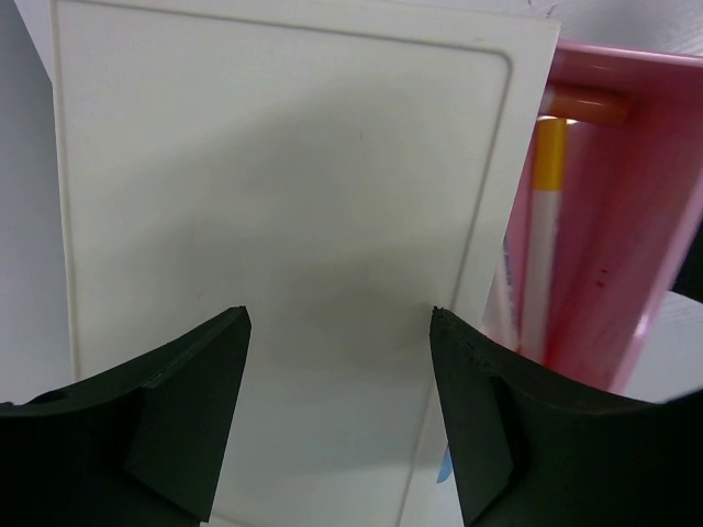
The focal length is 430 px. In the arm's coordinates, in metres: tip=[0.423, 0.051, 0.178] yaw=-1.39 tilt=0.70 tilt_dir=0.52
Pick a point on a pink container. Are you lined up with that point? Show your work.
Pink container: pixel (653, 225)
Going straight down, the gripper lands at: (341, 311)
Offset right in the image ≈ 0.112 m
Offset up in the image ≈ 0.028 m
Image right, in the arm's axes = (cos(yaw), sin(yaw)) = (cos(-1.39), sin(-1.39)) = (0.180, -0.984)
Image up, in the arm's axes = (-sin(yaw), cos(yaw)) = (0.984, 0.180)
Move = offset right × image right + offset up × image up = 0.112 × (0.180, -0.984) + 0.028 × (0.984, 0.180) = (0.048, -0.105) m
Goal = tip + move = (0.423, 0.051) + (0.048, -0.105) = (0.471, -0.054) m
Length of the move = √(0.048² + (-0.105)²) = 0.115 m
Lined up (within 0.02 m)? 0.115 ≥ 0.02, so no
